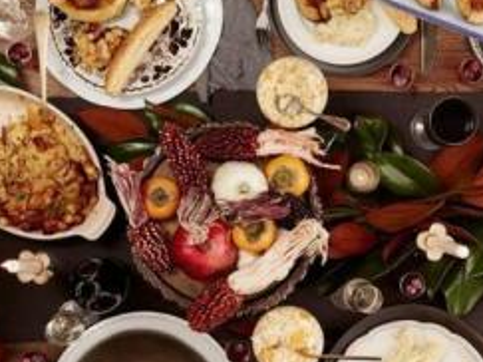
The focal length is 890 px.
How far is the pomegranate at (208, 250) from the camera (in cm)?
134.3
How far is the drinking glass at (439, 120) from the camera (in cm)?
153.5
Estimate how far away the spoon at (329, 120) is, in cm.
148.2
